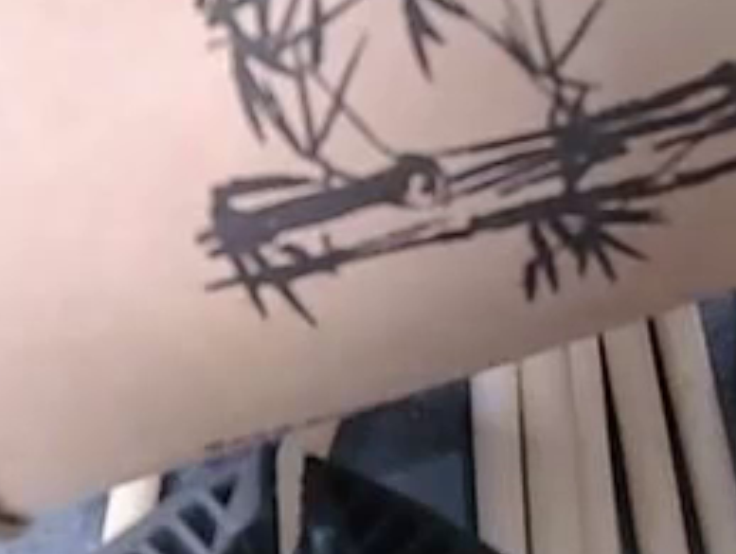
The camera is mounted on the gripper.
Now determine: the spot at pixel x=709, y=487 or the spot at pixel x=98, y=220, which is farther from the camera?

The spot at pixel x=709, y=487.

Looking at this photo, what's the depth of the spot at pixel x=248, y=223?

Its depth is about 8.3 centimetres.

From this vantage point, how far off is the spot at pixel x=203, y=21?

Roughly 8.0 centimetres.

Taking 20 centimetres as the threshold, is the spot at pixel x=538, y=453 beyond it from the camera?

nope

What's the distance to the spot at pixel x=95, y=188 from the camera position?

The camera is 7.9 centimetres from the spot at pixel x=95, y=188.

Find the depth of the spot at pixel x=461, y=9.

About 8.4 centimetres from the camera.

